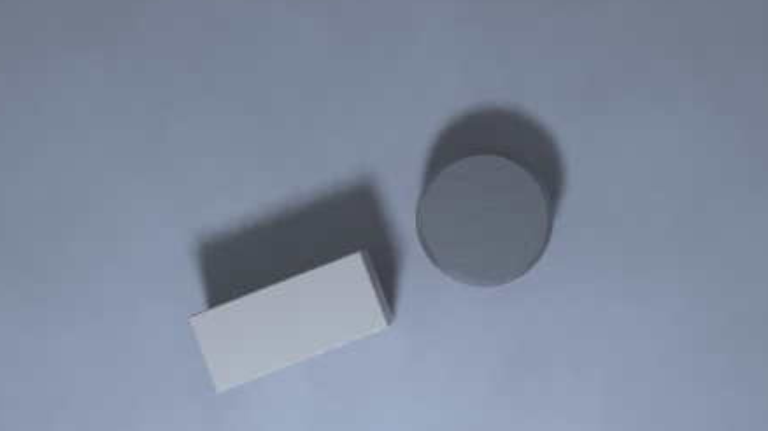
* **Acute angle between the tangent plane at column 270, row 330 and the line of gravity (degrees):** 90
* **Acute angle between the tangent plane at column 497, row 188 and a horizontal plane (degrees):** 0
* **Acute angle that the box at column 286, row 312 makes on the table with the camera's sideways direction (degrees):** 21
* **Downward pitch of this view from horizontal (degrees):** 86
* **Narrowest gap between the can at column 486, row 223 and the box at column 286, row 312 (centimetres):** 3.4
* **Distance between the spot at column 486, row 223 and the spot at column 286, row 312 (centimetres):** 13.2
